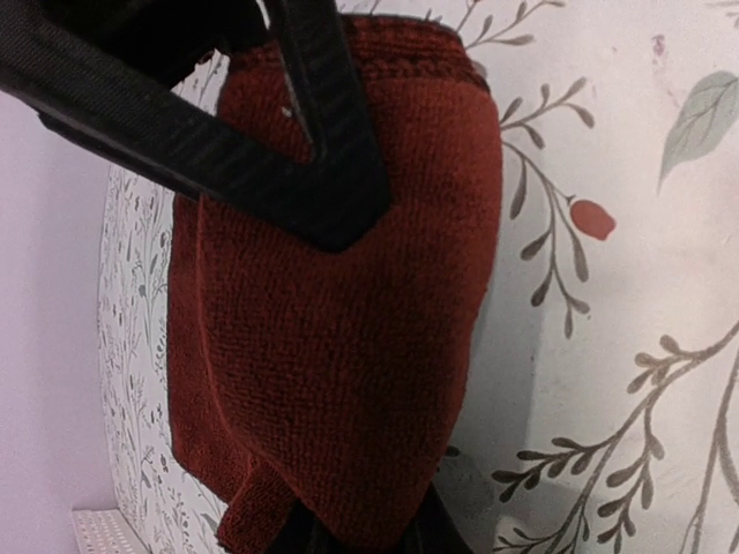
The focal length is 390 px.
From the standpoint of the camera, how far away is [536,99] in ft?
0.266

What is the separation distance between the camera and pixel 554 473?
2.88 inches

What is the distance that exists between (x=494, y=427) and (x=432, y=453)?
29mm

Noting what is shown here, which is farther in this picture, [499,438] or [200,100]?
[200,100]

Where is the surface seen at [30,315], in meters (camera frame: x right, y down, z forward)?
(-0.469, 0.062, 0.408)

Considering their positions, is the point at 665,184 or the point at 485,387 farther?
the point at 485,387

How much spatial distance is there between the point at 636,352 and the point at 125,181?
477 mm

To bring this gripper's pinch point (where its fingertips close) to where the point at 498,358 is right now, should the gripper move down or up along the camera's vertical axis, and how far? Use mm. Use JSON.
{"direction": "up", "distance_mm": 32}

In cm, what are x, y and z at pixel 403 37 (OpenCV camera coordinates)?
(0.7, -4.6, 6.8)

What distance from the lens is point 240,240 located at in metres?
0.065

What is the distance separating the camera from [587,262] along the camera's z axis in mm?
73

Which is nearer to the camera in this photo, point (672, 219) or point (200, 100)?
point (672, 219)

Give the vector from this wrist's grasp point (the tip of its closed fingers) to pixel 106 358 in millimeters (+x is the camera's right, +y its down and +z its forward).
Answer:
(-339, 62, 335)

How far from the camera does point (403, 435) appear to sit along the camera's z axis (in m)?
0.062

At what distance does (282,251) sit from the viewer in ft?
0.210

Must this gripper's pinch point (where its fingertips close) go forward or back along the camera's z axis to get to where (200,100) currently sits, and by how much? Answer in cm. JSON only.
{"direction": "forward", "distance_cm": 13.6}

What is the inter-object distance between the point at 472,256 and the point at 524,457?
4.9 cm

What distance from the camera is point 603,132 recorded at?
0.231ft

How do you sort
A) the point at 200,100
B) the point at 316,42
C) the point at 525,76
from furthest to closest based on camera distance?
1. the point at 200,100
2. the point at 525,76
3. the point at 316,42

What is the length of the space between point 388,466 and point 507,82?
0.295 feet

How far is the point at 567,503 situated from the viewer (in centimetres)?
7.0

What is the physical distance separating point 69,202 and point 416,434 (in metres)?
0.599

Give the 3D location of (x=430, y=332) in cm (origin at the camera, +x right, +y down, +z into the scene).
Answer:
(1.1, 1.0, 6.5)

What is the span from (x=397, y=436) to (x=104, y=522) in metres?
0.602

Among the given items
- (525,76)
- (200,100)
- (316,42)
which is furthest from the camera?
(200,100)

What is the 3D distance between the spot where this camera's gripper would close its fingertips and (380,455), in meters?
0.039

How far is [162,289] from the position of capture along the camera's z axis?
0.829ft
